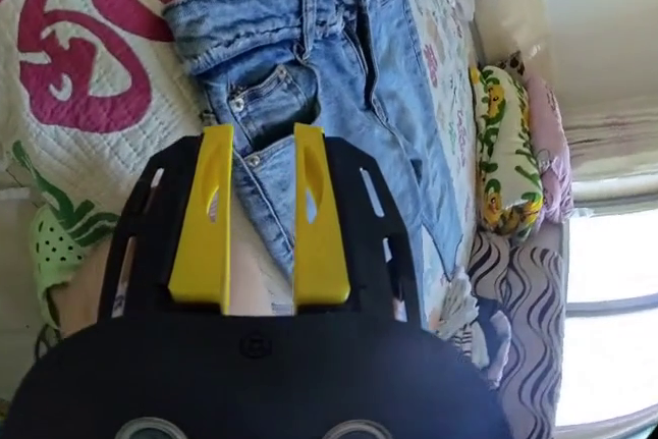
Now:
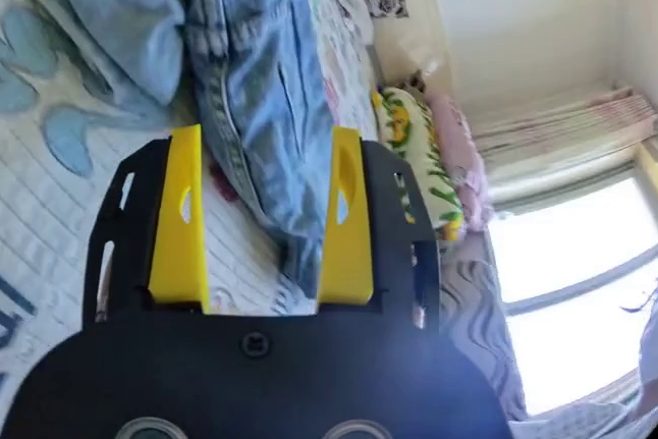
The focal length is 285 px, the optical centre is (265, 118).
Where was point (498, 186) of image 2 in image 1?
[583, 182]
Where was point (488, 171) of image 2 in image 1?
[575, 163]
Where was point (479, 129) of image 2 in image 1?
[574, 120]
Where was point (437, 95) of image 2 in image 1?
[534, 77]
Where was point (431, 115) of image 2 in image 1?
[526, 97]
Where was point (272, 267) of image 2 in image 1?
hidden
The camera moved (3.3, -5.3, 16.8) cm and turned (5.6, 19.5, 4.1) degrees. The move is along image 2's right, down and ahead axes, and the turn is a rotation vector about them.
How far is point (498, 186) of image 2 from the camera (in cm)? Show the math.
Same point in image 1: (583, 182)
Lens distortion: too large to triangulate
Depth ≈ 147.7 cm
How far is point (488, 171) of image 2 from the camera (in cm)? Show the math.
Same point in image 1: (575, 163)
Lens distortion: too large to triangulate
Depth ≈ 152.8 cm
